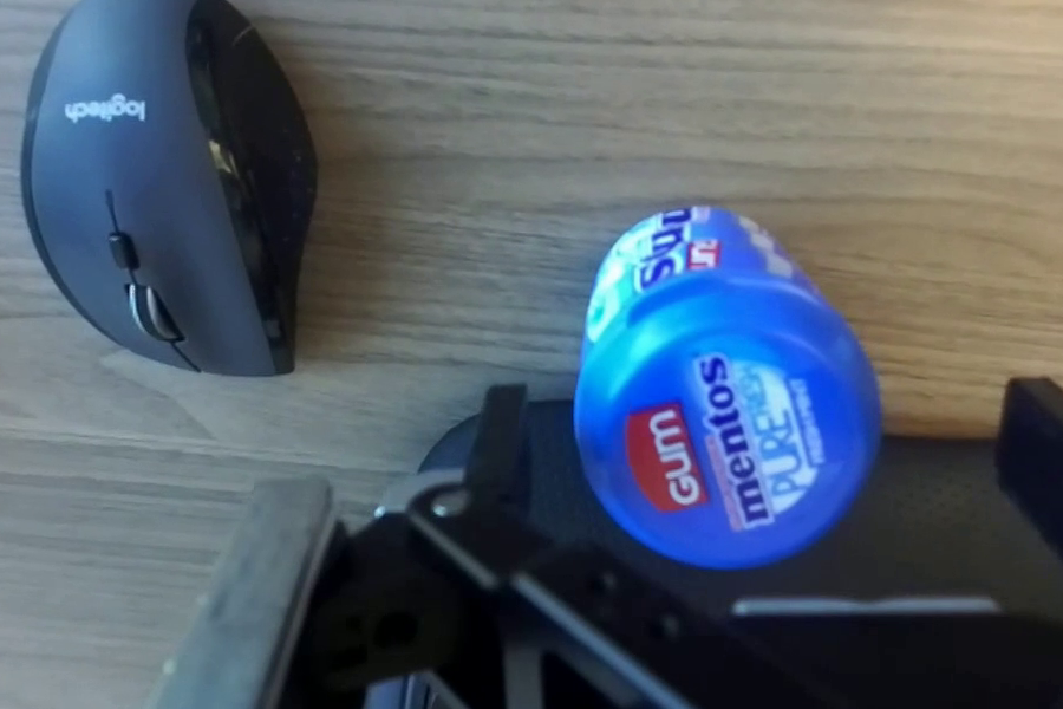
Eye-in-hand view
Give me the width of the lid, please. ~2.0 in
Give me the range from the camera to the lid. ~5.7 in
